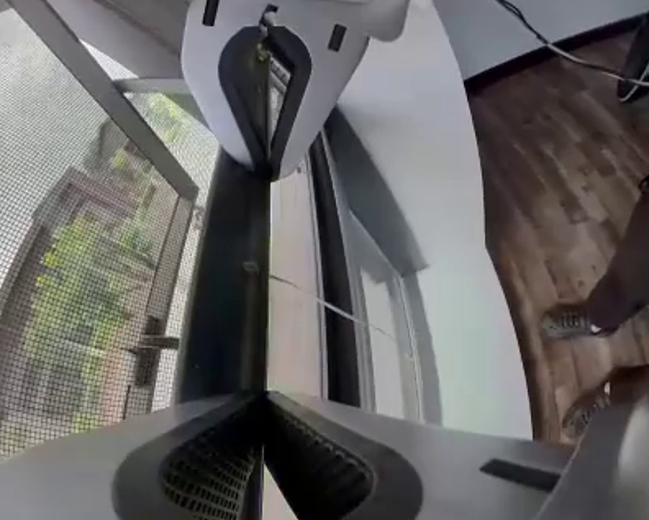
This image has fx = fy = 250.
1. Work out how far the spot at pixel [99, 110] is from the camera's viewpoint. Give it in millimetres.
approx. 286 mm
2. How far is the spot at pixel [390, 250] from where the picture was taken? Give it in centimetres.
approx. 101.3 cm
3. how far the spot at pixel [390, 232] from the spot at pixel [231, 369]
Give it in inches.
approx. 33.9 in
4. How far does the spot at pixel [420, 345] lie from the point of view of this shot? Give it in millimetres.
approx. 1040 mm
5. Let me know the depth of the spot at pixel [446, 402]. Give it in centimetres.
approx. 87.1 cm
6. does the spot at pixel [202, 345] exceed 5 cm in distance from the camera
yes
